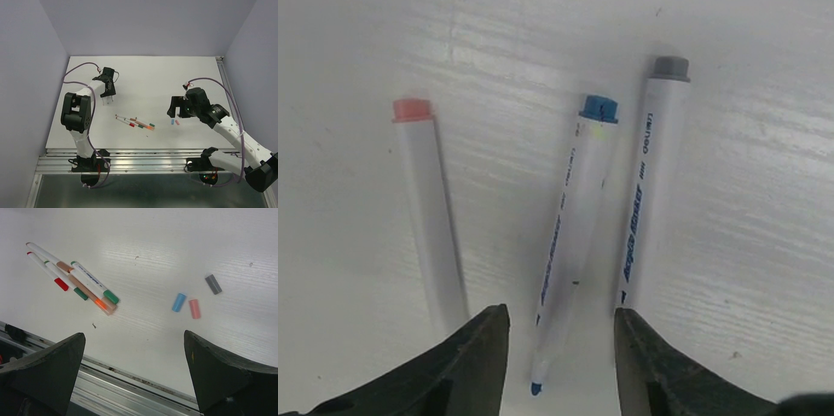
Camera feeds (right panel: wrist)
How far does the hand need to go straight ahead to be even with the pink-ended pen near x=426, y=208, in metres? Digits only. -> 0.034
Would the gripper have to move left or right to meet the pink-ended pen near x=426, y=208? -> left
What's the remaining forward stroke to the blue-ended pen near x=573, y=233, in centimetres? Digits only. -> 3.0
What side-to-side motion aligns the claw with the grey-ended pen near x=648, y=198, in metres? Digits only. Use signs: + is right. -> +0.029
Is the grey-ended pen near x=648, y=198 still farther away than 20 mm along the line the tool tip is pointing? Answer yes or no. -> Yes
